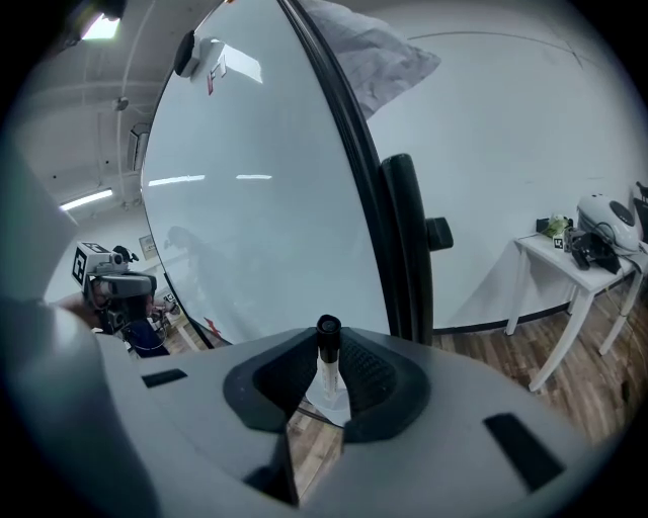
For this image, determine the depth of the spot at [265, 319].
Options: 24.6 cm | 47.4 cm
24.6 cm
How far is the white marker at [326, 365] from where the picture was taken?
Options: 19.0 cm | 10.7 cm
10.7 cm
Based on this photo, what's the distance between the white marker at [326, 365] and the spot at [191, 301]?
Options: 37.1 cm | 72.5 cm
72.5 cm
which one closer to camera, the spot at [229, 303] or the spot at [374, 249]?
Options: the spot at [229, 303] | the spot at [374, 249]
the spot at [374, 249]
